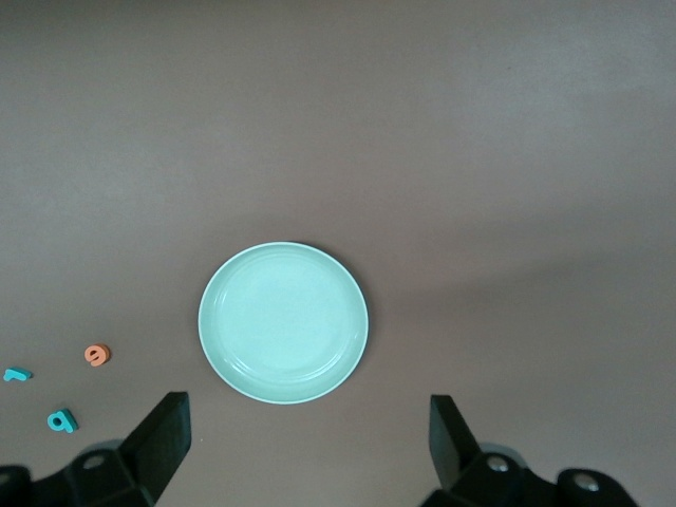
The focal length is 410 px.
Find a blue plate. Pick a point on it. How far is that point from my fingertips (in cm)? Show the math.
Where the fingertips would meet: pixel (313, 404), depth ≈ 16.4 cm
Blue plate: pixel (282, 319), depth ≈ 49.6 cm
Forward = object depth - fingertip depth = 49.6 - 16.4 = 33.2 cm
Right of the fingertips ≈ -5.9 cm
Down from the fingertips ≈ 1.8 cm
Straight-line distance = √(forward² + right² + down²) = √(33.2² + (-5.9)² + 1.8²) = 33.8 cm
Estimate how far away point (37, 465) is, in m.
0.529
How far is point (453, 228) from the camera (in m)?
0.484
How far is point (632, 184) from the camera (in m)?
0.478
